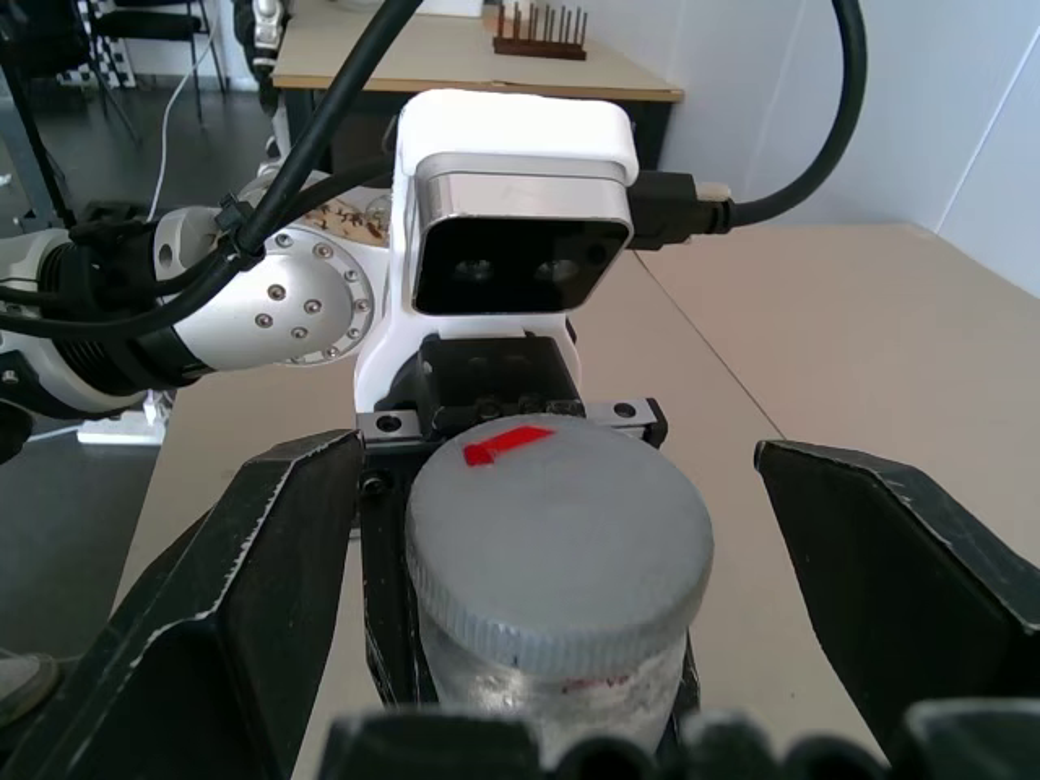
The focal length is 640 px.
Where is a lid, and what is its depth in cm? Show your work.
Pixel: (559, 538)
Edges: (408, 545), (712, 545)
Span in pixels = 712 − 408 = 304 px
Real span ≈ 4.4 cm
Distance = focal length × real span / span in pixels = 640 × 4.4 / 304 = 9.3 cm
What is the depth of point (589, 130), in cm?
11.9
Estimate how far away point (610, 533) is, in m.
0.092
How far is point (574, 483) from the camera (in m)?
0.100
